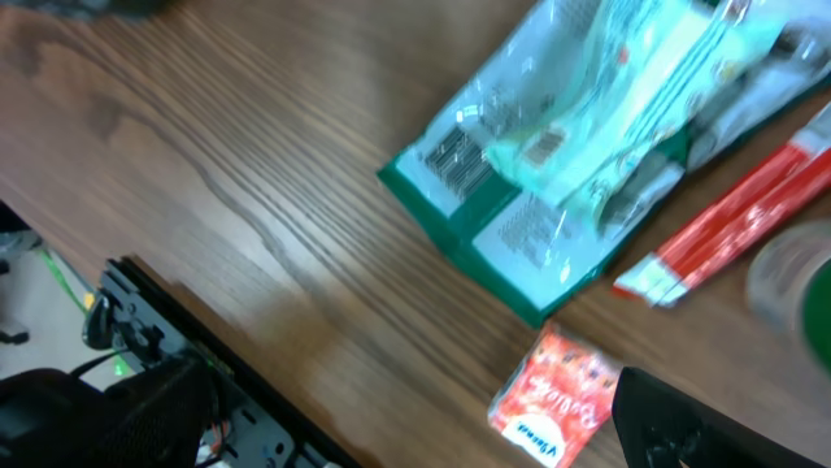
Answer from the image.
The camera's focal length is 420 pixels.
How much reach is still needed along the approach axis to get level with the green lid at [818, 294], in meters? Approximately 0.064 meters.
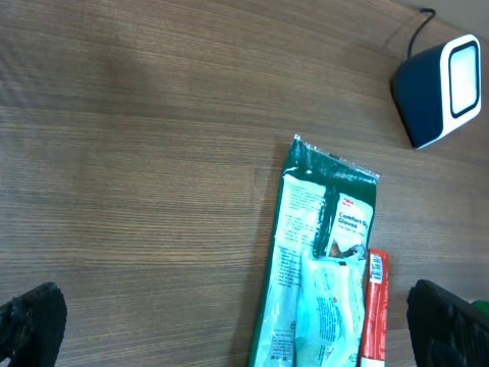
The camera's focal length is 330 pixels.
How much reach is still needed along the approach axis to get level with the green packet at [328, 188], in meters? Approximately 0.262 meters.
